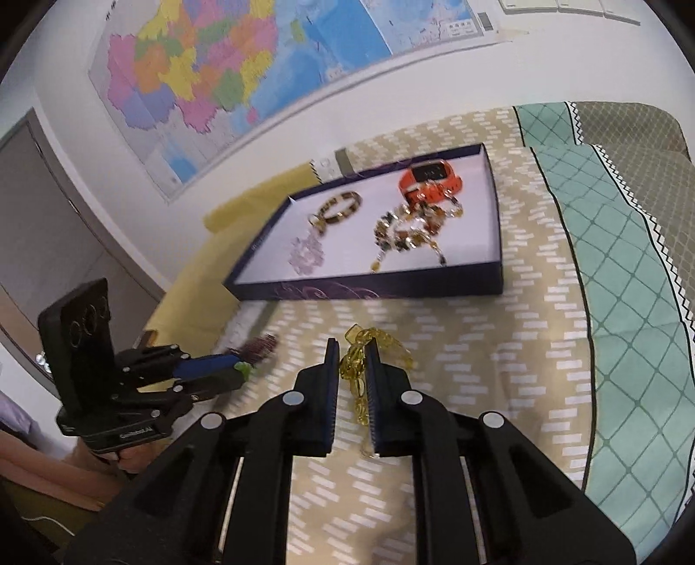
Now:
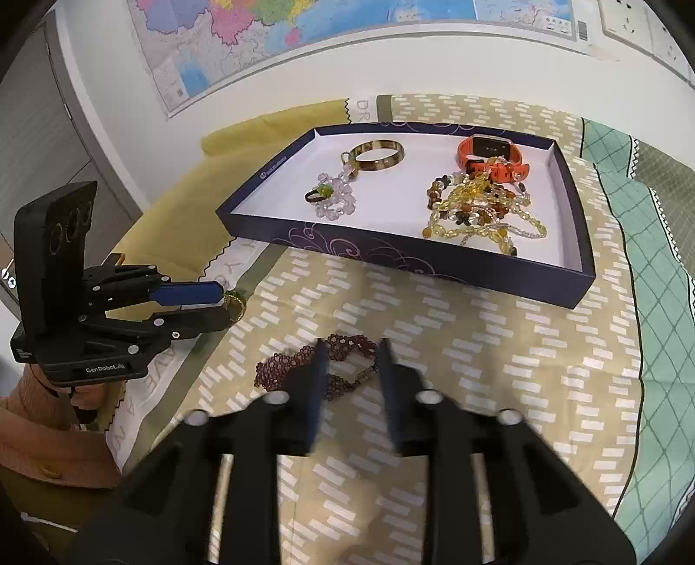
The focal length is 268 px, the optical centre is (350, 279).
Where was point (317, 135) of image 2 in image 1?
[293, 201]
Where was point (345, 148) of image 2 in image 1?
[313, 209]
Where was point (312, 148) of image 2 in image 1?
[291, 213]
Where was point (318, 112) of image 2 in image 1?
[291, 178]
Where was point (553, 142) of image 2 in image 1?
[481, 146]
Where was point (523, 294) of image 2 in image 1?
[453, 293]
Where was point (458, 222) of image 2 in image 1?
[400, 249]
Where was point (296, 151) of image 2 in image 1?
[278, 219]
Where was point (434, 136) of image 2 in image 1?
[380, 177]
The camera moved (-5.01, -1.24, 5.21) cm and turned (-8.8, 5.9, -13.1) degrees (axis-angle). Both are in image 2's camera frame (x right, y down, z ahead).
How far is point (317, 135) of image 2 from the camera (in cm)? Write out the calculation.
Match in image 1: (293, 201)
Lens distortion: too large to triangulate
Depth by eye ≈ 32.1 cm
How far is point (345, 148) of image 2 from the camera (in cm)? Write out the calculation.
Match in image 1: (313, 209)
Lens distortion: too large to triangulate
Depth by eye ≈ 30.2 cm
